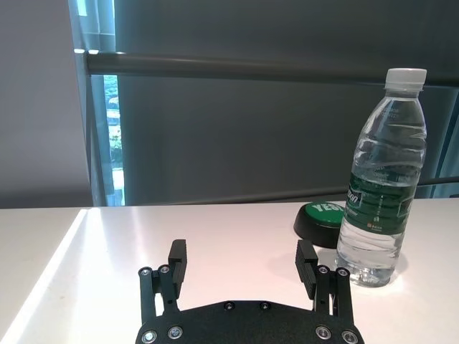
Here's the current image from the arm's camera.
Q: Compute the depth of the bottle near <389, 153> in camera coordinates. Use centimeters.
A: 25.5 cm.
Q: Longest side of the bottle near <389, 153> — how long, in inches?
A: 8.6 in.
